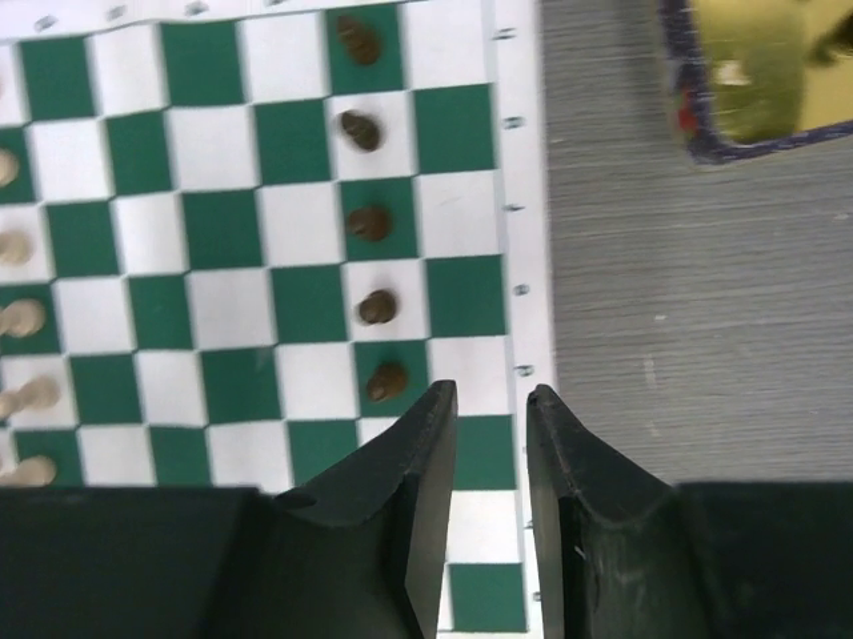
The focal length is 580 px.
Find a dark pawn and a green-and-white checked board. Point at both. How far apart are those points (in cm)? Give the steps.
Dark pawn: pixel (387, 385), depth ~ 26.4 cm
Green-and-white checked board: pixel (187, 192), depth ~ 26.7 cm
Offset in the image plane ~ 13.0 cm
Depth offset = 26.7 - 26.4 = 0.3 cm
Distance = sqrt(offset in the image plane**2 + depth offset**2) = sqrt(13.0**2 + 0.3**2) = 13.0 cm
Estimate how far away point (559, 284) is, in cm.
25.9
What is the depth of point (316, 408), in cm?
27.6
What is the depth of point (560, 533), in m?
0.069
